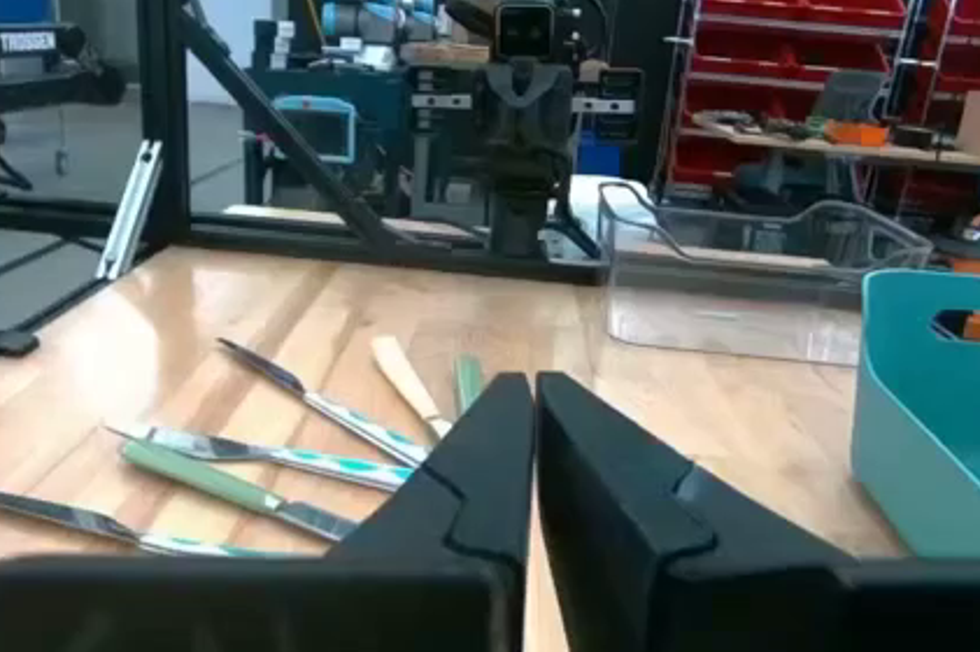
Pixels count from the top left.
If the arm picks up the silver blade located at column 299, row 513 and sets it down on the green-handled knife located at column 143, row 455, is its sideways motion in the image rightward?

no

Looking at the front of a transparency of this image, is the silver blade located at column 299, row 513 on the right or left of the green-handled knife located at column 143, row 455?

right

